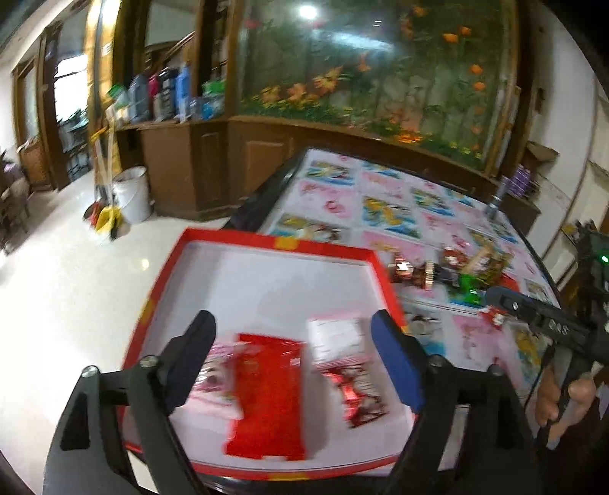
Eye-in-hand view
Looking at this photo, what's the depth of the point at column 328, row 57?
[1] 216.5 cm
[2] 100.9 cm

[2]

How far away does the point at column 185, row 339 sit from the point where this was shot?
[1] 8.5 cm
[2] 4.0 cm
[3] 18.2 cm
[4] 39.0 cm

[1]

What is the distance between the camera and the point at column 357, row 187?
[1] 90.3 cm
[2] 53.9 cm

[2]

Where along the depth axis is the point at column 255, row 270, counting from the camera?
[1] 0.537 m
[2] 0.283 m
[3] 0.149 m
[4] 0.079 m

[2]

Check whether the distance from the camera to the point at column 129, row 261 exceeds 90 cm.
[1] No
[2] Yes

[2]

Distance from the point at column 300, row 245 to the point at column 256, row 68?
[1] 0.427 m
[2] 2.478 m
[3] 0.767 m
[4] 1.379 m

[4]

